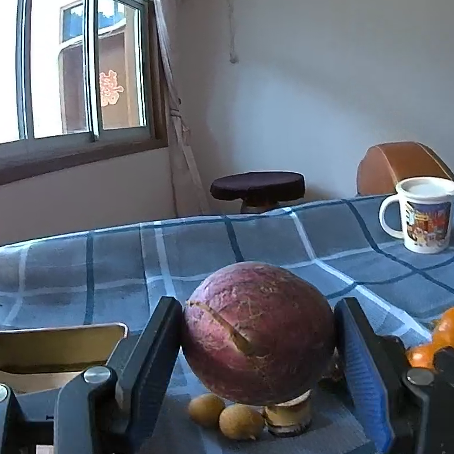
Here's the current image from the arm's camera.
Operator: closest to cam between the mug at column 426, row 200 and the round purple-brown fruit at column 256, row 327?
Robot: round purple-brown fruit
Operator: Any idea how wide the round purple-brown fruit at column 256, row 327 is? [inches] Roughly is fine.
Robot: 2
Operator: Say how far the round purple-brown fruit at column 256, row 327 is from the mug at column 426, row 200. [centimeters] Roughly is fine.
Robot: 44
